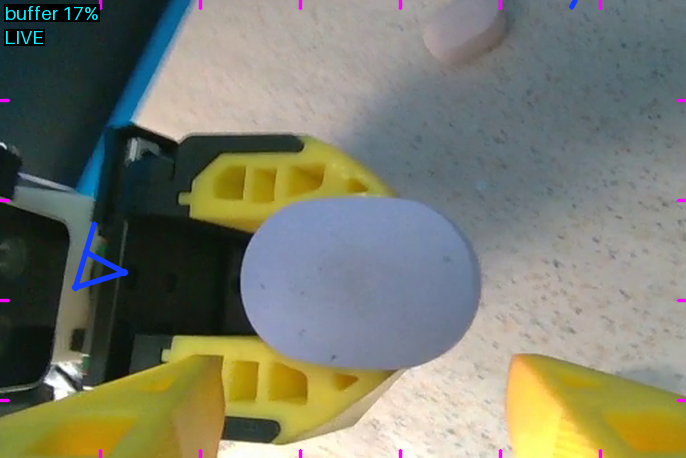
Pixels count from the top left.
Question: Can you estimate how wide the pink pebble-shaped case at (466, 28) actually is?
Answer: about 6.0 centimetres

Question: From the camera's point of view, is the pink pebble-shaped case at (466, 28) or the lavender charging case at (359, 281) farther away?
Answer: the pink pebble-shaped case

